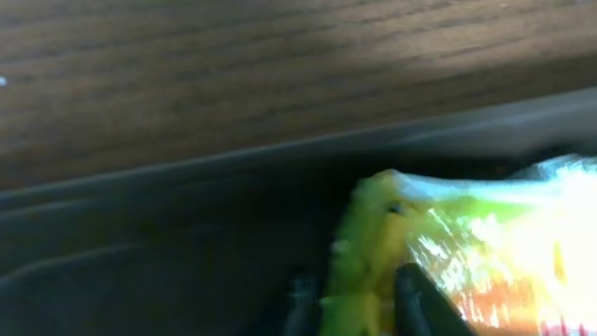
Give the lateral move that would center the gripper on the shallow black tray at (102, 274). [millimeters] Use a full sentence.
Measured left/right from the fingertips, the shallow black tray at (102, 274) sits 50 mm to the left.

